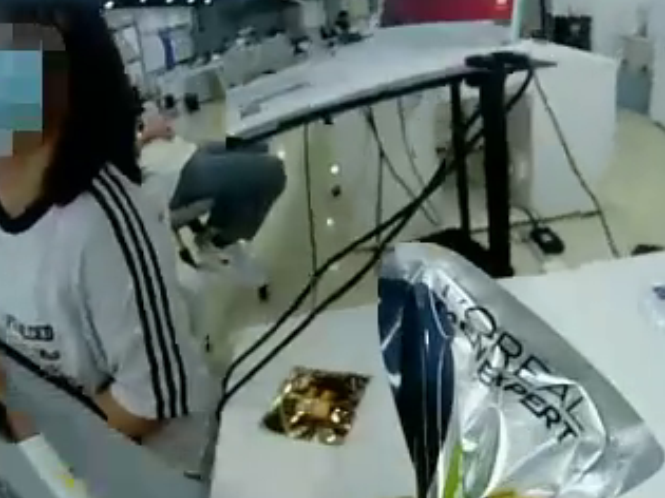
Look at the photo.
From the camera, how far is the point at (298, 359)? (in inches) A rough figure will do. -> 13 inches
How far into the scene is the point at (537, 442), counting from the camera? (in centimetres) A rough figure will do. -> 10 centimetres
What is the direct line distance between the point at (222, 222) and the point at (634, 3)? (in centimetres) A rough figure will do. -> 406 centimetres
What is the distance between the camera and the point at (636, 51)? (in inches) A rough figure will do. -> 119 inches
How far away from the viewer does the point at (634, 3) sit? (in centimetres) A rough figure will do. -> 304 centimetres
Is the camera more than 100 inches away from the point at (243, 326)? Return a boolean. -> false
